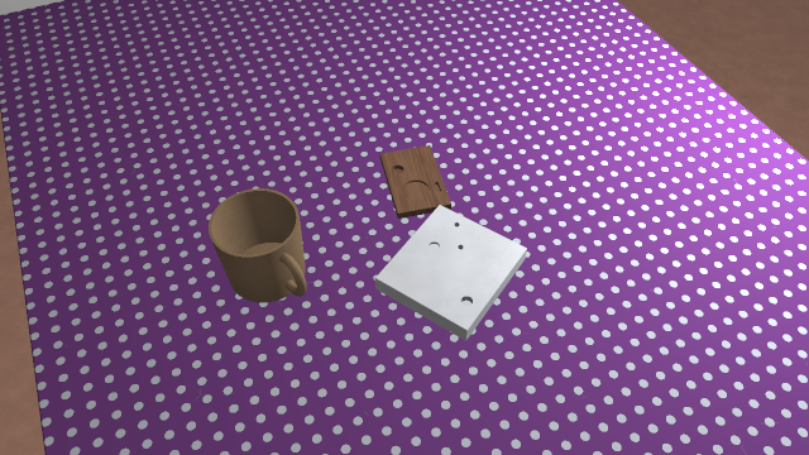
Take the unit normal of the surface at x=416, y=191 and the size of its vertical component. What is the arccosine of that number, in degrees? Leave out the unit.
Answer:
1
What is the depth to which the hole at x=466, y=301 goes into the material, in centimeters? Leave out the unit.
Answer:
0.8
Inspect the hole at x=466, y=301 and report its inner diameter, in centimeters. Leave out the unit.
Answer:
1.3
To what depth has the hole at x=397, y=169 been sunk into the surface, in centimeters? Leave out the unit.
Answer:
0.7
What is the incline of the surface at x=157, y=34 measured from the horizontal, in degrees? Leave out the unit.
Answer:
0
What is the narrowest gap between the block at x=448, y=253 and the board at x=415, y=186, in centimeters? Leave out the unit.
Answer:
0.7
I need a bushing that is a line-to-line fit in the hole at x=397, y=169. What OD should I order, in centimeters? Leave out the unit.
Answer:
1.6
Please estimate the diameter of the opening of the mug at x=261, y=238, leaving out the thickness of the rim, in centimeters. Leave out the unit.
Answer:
8.6
